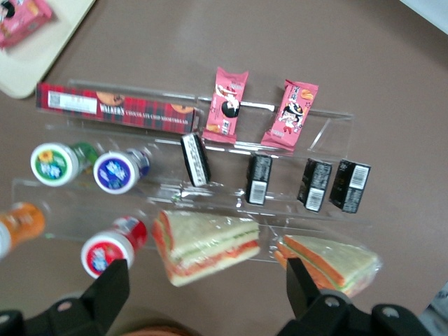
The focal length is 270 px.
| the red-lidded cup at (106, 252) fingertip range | 20.2 centimetres |
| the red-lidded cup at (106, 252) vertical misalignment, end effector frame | down 6.1 centimetres |
